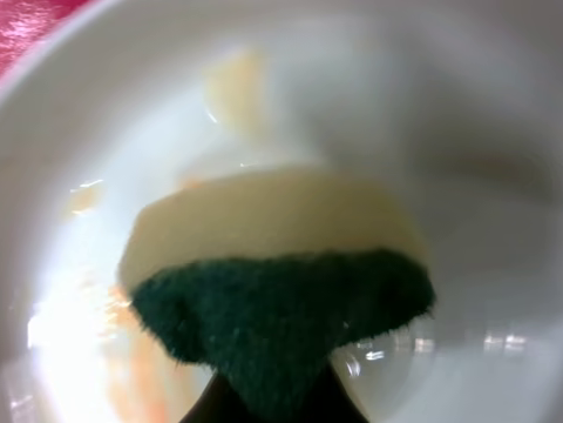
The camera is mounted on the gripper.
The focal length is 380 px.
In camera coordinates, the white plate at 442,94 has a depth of 9 cm.
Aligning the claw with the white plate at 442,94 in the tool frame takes 4 cm right and 6 cm up.
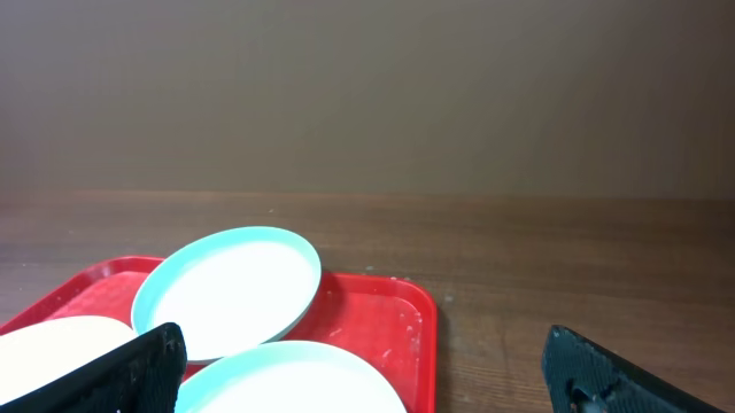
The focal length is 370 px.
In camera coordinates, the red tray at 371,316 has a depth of 37 cm.
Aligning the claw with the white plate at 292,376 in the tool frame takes 6 cm left and 18 cm down.
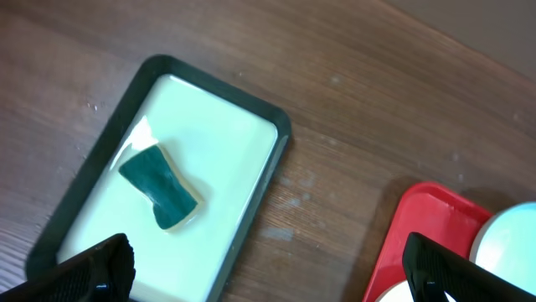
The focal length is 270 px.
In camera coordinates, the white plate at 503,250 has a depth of 37 cm.
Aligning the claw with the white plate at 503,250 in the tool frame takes 32 cm right and 21 cm down.
